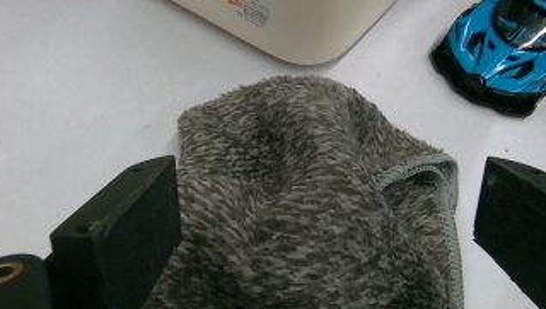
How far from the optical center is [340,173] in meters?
0.106

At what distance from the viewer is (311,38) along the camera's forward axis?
0.190 metres

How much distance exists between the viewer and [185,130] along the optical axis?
16.0 cm

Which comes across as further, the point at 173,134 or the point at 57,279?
the point at 173,134

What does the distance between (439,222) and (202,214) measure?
0.100 m

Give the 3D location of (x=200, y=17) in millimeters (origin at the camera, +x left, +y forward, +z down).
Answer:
(46, 240, -88)

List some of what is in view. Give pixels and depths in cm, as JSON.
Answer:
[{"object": "blue toy car", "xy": [529, 29], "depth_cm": 20.8}, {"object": "grey fuzzy cloth", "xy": [309, 227], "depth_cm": 9.9}]

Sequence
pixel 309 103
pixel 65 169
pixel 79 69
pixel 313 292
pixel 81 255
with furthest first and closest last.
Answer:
pixel 79 69
pixel 65 169
pixel 309 103
pixel 313 292
pixel 81 255

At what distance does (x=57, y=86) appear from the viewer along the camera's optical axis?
8.20 inches

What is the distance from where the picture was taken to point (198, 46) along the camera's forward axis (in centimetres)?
22.7

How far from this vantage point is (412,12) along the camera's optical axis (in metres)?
0.251

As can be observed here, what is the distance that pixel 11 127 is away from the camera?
19.4 cm

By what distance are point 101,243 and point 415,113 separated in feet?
0.598

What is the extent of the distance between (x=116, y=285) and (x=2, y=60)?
20.9 centimetres

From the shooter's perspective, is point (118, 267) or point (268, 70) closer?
point (118, 267)

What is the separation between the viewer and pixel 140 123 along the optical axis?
0.197 metres

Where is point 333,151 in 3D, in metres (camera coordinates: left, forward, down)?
(-0.019, 0.112, -0.001)

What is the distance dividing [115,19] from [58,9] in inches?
1.48
